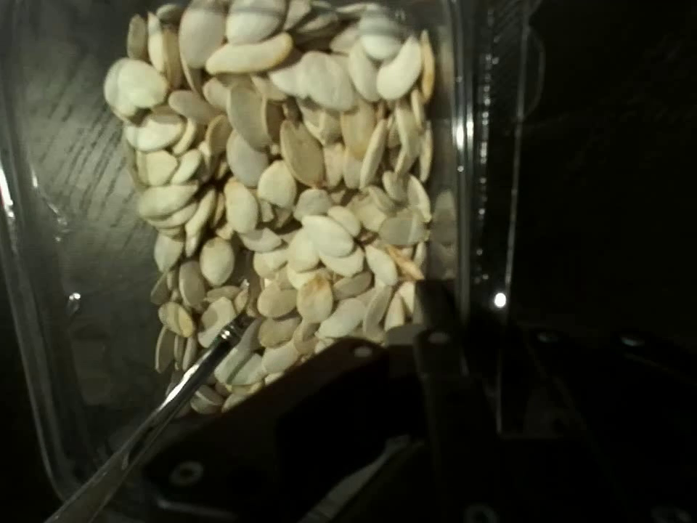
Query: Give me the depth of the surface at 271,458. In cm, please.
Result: 9.0cm
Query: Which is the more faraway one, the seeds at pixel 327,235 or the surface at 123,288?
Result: the surface at 123,288
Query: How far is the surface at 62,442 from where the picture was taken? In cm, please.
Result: 27.1cm
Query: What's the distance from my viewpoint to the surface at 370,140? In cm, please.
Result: 18.4cm
